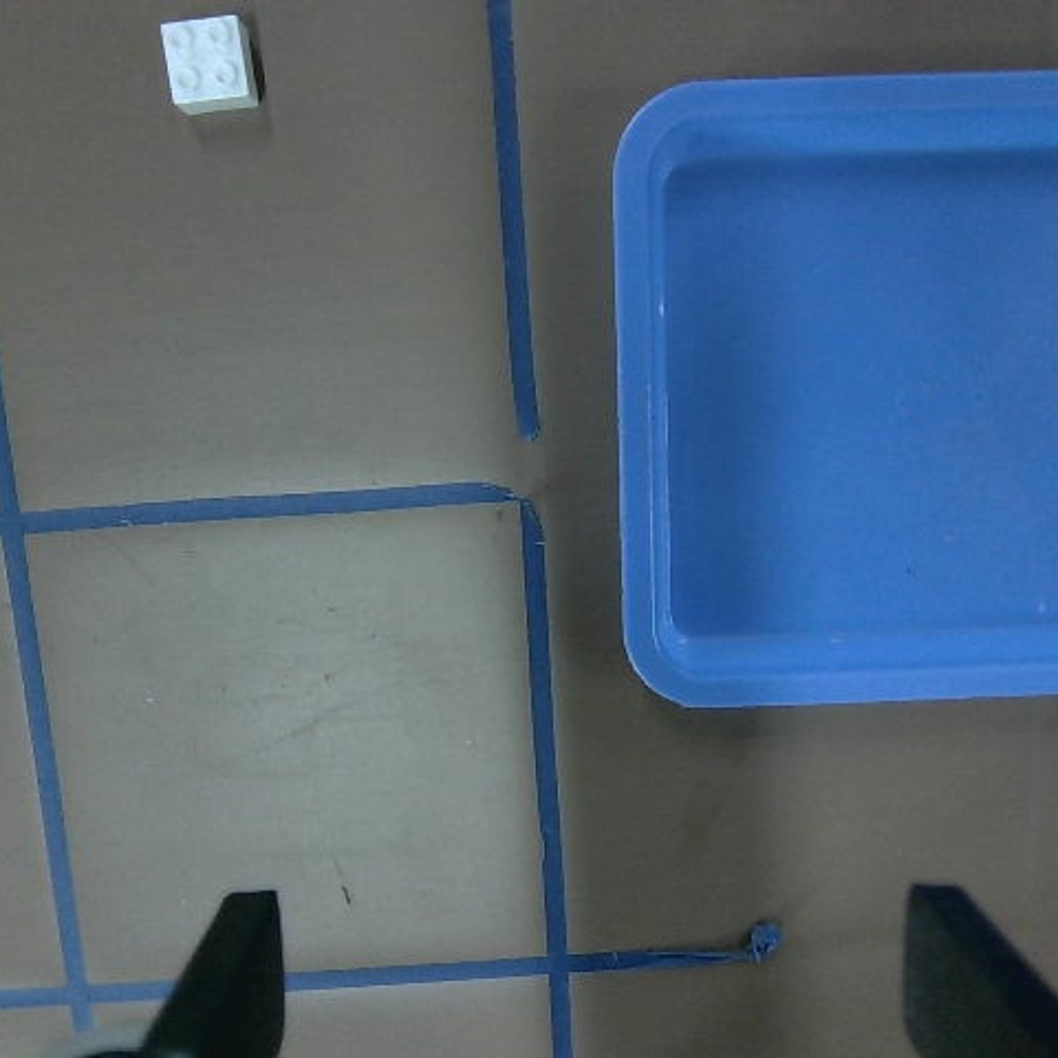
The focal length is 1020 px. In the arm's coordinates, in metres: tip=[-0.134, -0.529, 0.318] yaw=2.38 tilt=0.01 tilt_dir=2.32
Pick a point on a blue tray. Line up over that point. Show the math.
Blue tray: pixel (918, 303)
Spot straight below the gripper: (543, 577)
Gap right in the picture ≈ 0.171 m
Gap up in the picture ≈ 0.122 m
Picture right, in the arm's axes = (cos(yaw), sin(yaw)) = (cos(2.38), sin(2.38)) = (-0.724, 0.690)
Picture up, in the arm's axes = (-sin(yaw), cos(yaw)) = (-0.690, -0.724)
Move = gap right * picture right + gap up * picture up = 0.171 * (-0.724, 0.690) + 0.122 * (-0.690, -0.724) = (-0.208, 0.030) m
Goal = tip + move = (-0.134, -0.529) + (-0.208, 0.030) = (-0.342, -0.499) m
Distance to move = sqrt((-0.208)^2 + 0.030^2) = 0.210 m
Lined up before the move (within 0.02 m)? 0.210 >= 0.02, so no
